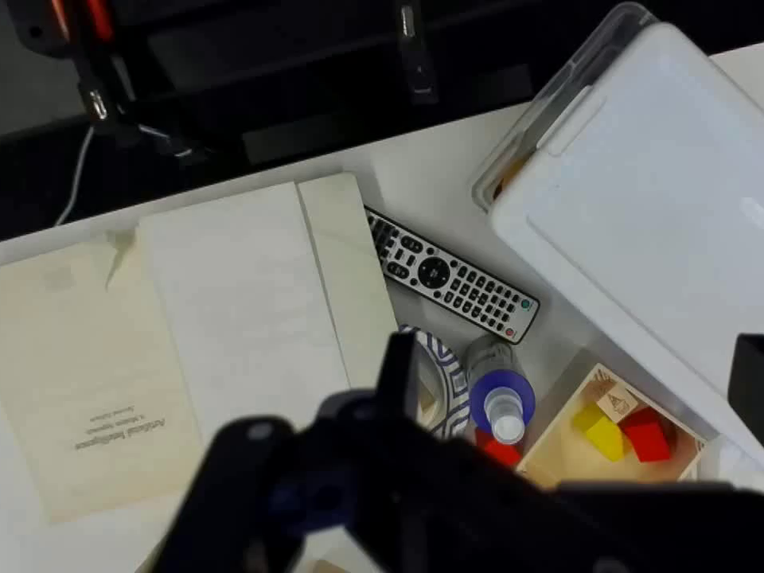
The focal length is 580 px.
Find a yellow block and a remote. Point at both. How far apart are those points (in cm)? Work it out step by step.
Yellow block: at (591, 422), depth ~ 57.7 cm
Remote: at (454, 283), depth ~ 55.7 cm
Difference in the image plane ~ 19.3 cm
Depth difference = 57.7 - 55.7 = 2.0 cm
Straight-line distance = sqrt(difference in the image plane**2 + depth difference**2) = sqrt(19.3**2 + 2.0**2) = 19.4 cm
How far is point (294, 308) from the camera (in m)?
0.528
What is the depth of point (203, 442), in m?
0.539
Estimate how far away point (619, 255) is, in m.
0.445
